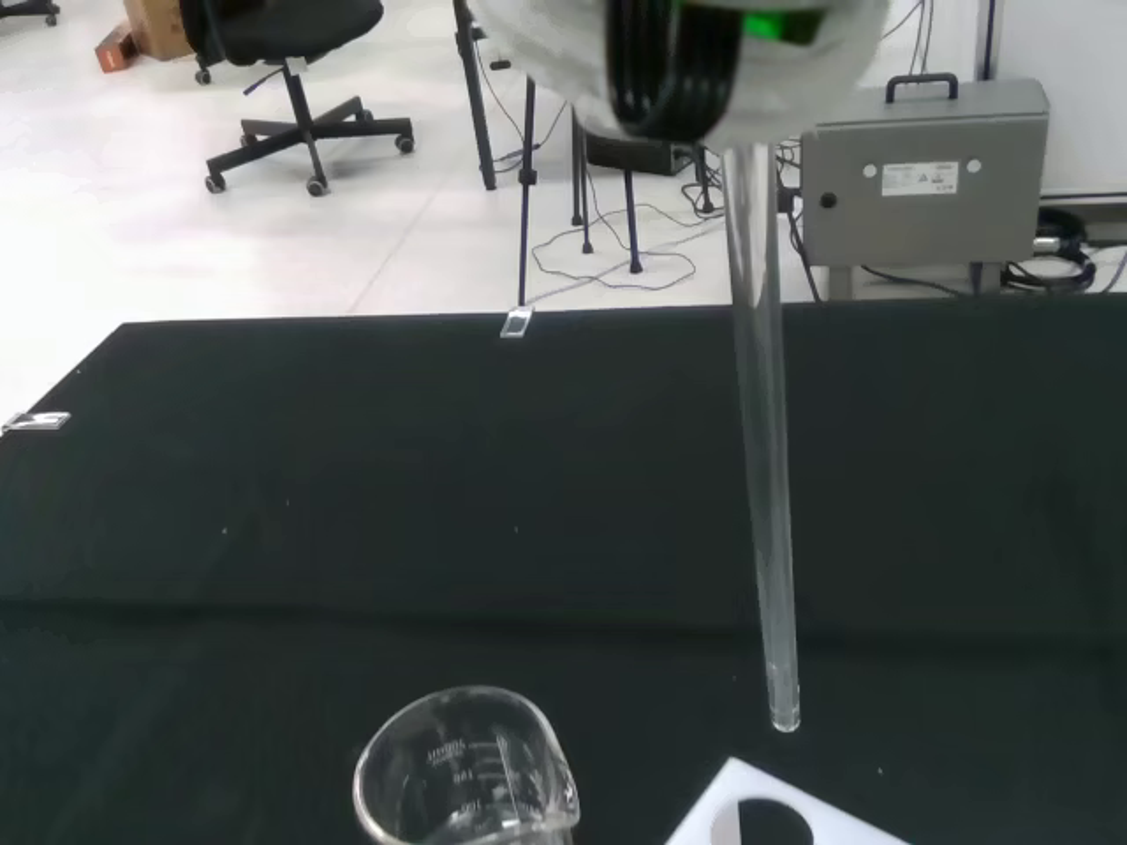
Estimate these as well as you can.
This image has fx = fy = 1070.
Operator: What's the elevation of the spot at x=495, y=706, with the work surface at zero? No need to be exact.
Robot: Its height is 4 inches.
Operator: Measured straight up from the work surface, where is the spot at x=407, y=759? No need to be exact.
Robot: It's 3 inches up.
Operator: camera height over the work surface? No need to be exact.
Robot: It's 15 inches up.
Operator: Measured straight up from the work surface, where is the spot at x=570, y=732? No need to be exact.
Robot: It's 0 inches up.
